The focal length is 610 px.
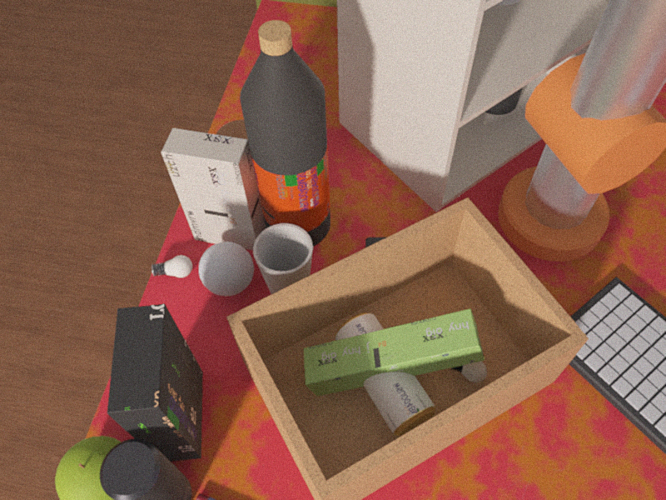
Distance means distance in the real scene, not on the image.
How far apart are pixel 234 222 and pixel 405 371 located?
278 mm

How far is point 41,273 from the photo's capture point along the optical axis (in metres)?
1.52

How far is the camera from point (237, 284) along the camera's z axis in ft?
2.39

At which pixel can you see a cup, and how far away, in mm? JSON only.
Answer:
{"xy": [283, 255], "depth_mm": 745}

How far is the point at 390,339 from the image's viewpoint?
656 mm

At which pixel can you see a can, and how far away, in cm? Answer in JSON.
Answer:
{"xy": [141, 473], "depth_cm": 52.7}

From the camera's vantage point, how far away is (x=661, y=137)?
0.63 meters

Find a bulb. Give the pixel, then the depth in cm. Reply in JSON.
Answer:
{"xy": [473, 371], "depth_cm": 68.1}

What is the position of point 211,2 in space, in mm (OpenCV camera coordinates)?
(-412, -843, 2078)

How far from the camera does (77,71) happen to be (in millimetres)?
1909

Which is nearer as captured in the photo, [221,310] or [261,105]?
[261,105]

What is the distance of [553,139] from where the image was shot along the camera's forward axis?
26.01 inches

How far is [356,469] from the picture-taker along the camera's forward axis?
538 mm

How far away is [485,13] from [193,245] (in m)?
0.49

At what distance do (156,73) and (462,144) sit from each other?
1312 millimetres

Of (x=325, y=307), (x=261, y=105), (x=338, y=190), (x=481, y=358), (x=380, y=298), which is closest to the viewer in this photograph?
(x=261, y=105)

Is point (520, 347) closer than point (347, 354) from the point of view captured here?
No

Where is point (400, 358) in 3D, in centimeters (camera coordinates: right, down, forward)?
(7.0, 11.4, 64.0)

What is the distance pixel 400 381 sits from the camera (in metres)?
0.65

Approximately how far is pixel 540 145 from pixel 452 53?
325 millimetres
